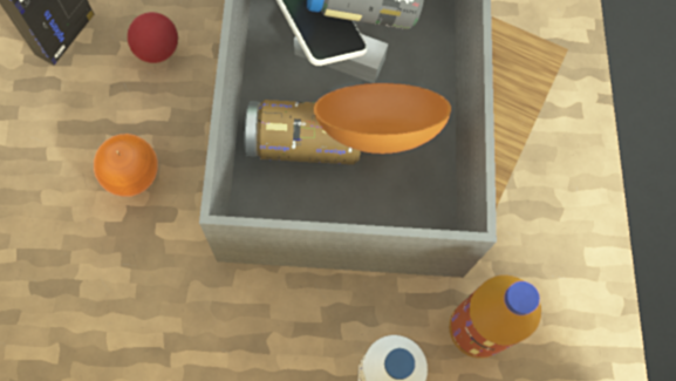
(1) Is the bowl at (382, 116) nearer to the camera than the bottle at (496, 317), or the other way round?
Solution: the bottle
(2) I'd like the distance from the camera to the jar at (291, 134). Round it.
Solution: approx. 0.91 meters
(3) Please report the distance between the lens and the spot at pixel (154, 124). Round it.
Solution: approx. 0.99 meters
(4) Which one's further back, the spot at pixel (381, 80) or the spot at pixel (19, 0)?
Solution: the spot at pixel (381, 80)
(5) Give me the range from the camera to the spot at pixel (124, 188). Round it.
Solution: approx. 0.91 meters
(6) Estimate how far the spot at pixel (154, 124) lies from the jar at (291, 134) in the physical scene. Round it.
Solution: approx. 0.20 meters
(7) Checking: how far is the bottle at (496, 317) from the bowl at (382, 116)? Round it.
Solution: approx. 0.28 meters
